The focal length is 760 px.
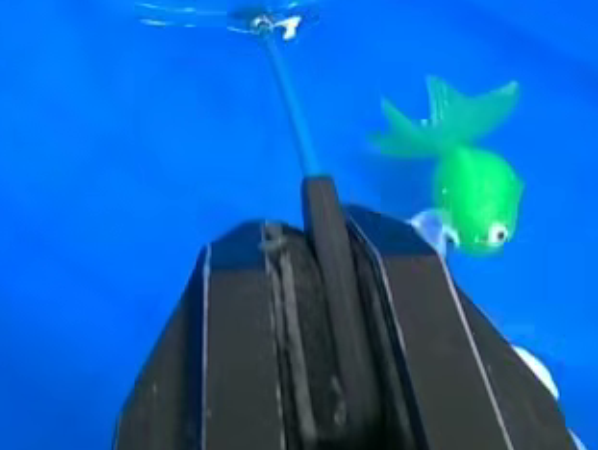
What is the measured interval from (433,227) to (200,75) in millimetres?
70

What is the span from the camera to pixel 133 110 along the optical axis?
0.188m

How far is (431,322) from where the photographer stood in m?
0.068

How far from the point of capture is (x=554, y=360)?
167 millimetres

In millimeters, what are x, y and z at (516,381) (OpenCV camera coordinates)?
(18, 13, 66)

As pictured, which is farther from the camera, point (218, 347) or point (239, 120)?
point (239, 120)

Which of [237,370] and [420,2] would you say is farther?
[420,2]

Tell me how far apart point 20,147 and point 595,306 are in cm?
14.1

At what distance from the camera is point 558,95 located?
18.8cm

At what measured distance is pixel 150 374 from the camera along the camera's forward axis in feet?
0.215

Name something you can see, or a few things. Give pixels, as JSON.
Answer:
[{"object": "net", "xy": [262, 18]}]

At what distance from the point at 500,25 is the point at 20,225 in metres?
0.130

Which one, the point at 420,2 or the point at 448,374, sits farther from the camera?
the point at 420,2

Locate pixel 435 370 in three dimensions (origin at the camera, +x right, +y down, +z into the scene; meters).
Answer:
(0.011, 0.012, 0.064)

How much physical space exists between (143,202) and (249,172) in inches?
1.04

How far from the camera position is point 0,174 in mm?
182

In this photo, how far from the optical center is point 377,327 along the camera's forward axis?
0.069 m

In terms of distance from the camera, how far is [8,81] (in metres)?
0.190
